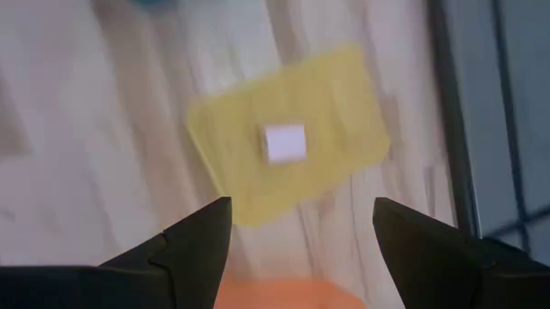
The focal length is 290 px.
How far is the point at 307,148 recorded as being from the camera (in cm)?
35.3

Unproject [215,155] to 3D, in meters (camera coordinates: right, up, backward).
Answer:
(-0.064, -0.001, -0.320)

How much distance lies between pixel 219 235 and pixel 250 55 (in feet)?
0.896

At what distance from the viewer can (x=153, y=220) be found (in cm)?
30.3

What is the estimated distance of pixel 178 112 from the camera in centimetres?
30.5

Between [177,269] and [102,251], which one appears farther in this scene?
[102,251]

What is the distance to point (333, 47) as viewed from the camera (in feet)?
1.173

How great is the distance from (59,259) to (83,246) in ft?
0.075

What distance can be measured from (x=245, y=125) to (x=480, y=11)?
38.9 centimetres

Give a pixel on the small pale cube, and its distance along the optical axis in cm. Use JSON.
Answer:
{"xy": [284, 141], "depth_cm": 31.7}

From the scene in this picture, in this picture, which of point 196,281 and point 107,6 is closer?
point 196,281

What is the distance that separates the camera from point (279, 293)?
32.3 cm

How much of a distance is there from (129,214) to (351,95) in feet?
0.946

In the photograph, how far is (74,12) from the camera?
0.272 metres

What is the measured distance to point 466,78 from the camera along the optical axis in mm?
413

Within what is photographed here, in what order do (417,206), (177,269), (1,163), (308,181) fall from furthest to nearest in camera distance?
(417,206) → (308,181) → (1,163) → (177,269)

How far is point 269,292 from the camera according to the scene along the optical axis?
0.326 m

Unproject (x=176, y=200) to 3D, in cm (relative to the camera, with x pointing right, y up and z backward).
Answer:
(-10.4, -4.9, -30.9)
